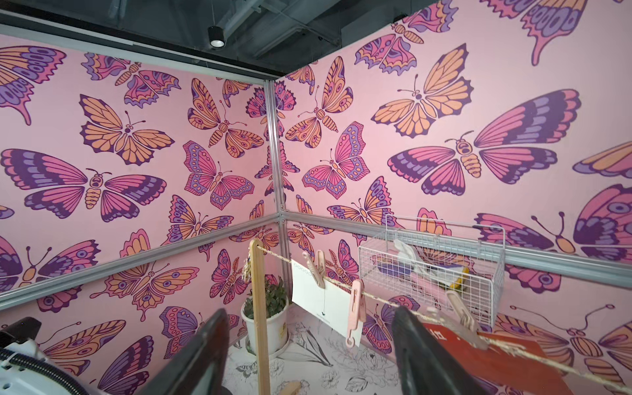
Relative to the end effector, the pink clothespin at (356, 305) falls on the right.
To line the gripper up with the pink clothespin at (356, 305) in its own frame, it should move 60 millimetres to the right and 169 millimetres down.
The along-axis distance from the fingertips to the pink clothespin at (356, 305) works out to 141 millimetres.
